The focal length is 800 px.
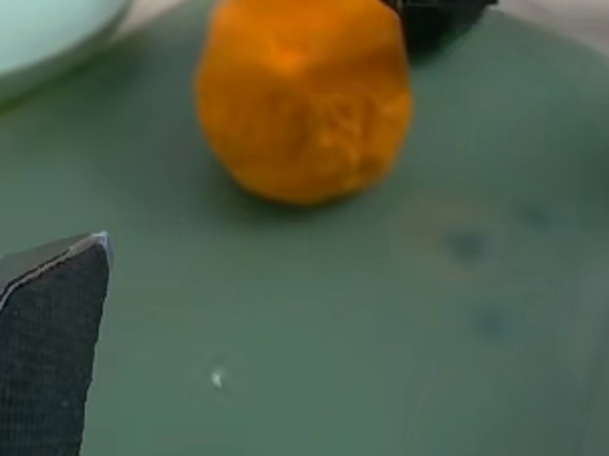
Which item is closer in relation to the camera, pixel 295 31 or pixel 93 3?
pixel 295 31

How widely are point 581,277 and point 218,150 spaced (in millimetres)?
116

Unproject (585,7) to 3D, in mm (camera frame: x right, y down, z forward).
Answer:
(138, -108, 384)

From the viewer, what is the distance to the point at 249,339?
0.692 ft

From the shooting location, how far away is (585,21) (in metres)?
0.37

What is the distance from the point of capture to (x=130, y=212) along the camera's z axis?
0.792 feet

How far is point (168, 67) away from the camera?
30.2 centimetres

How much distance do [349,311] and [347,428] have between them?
0.04 metres

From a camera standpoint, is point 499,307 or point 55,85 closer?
point 499,307

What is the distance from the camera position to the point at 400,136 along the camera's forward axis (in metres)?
0.24

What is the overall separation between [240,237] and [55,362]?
157 mm

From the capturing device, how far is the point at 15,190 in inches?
9.56

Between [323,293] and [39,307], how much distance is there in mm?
149

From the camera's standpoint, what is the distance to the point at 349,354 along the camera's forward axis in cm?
21.1

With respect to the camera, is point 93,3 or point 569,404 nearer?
point 569,404

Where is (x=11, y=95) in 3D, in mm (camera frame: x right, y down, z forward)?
(-99, -45, 267)

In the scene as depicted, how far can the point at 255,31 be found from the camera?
8.63 inches

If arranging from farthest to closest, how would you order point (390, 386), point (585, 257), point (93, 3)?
point (93, 3) > point (585, 257) > point (390, 386)

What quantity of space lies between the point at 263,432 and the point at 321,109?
0.09 meters

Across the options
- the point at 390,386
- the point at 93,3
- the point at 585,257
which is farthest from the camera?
the point at 93,3

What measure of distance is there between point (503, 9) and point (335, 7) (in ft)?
0.57

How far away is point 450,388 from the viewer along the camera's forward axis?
0.21 meters

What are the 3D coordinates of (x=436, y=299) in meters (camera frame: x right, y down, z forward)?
(0.038, 0.020, 0.229)
